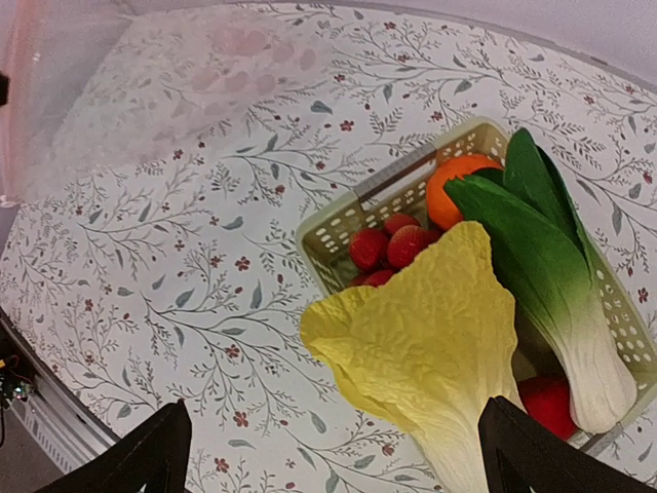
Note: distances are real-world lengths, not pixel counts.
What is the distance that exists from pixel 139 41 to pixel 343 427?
0.776 metres

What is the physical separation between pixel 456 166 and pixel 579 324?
16.0 centimetres

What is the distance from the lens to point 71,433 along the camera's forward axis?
36.0cm

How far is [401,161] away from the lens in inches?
11.13

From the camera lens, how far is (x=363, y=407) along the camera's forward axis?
0.185 m

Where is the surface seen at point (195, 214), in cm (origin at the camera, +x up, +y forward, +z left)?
(3.8, 40.9, 16.5)

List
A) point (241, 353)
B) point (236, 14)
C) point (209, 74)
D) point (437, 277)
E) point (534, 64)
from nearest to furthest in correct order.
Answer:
point (437, 277) → point (241, 353) → point (534, 64) → point (209, 74) → point (236, 14)

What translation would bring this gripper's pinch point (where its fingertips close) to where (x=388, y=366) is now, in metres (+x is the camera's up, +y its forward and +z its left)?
(-0.006, 0.067, -0.027)

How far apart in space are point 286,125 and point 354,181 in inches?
4.72

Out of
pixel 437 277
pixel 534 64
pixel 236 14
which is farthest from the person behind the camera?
pixel 236 14

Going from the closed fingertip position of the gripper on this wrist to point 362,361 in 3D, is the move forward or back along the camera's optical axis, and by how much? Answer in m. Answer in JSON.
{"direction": "forward", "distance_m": 0.070}

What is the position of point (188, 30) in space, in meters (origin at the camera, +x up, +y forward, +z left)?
(0.405, 0.539, 0.267)

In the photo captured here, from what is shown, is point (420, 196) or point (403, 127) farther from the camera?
point (403, 127)

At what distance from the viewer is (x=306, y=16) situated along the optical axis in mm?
478

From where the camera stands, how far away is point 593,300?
193 millimetres

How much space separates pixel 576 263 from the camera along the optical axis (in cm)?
18.5

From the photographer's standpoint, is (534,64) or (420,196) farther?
(534,64)

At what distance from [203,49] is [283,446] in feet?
1.943

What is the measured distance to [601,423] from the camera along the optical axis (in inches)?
7.17

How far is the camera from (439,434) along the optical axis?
0.174 m

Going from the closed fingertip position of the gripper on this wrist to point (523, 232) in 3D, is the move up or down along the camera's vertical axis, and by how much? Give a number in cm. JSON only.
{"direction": "up", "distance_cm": 6.0}

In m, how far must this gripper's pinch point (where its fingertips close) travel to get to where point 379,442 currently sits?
0.249

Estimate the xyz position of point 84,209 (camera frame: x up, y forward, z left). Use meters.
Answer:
(0.057, 0.463, 0.391)

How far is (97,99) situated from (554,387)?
823 mm

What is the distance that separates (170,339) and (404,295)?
1.048 ft

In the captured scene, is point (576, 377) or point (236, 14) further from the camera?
point (236, 14)

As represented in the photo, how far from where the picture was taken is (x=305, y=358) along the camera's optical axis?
1.097 ft
